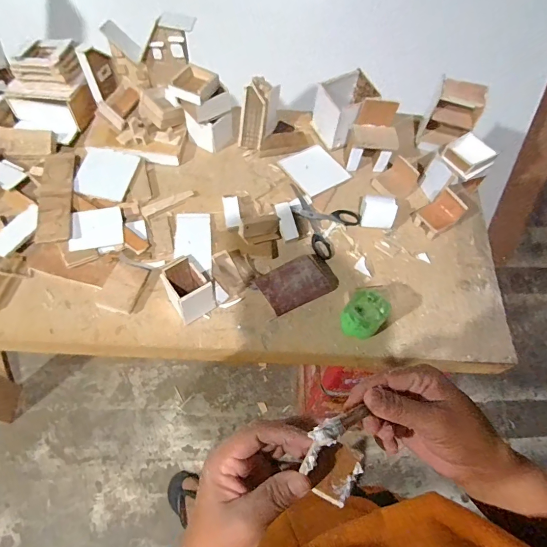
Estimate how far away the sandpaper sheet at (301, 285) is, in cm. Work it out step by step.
Opposite edges: (265, 298), (329, 266)
Physical size across the line of sight ≈ 11.2 cm
Size in the image = √((329 - 265)² + (298 - 266)²) = 72 px
Focal length ≈ 370 px
Distance from the camera = focal length · physical size / size in the image = 370 · 11.2 / 72 = 57.6 cm
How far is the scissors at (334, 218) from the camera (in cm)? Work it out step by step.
Opposite edges: (292, 187), (360, 216)
Physical size across the line of sight ≈ 13.0 cm
Size in the image = √((360 - 292)² + (216 - 187)²) = 74 px
Distance from the camera = focal length · physical size / size in the image = 370 · 13.0 / 74 = 65.0 cm
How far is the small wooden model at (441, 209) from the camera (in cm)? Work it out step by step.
Opposite edges: (422, 228), (462, 197)
Physical size across the line of sight ≈ 8.8 cm
Size in the image = √((462 - 422)² + (228 - 197)²) = 51 px
Distance from the camera = focal length · physical size / size in the image = 370 · 8.8 / 51 = 63.8 cm
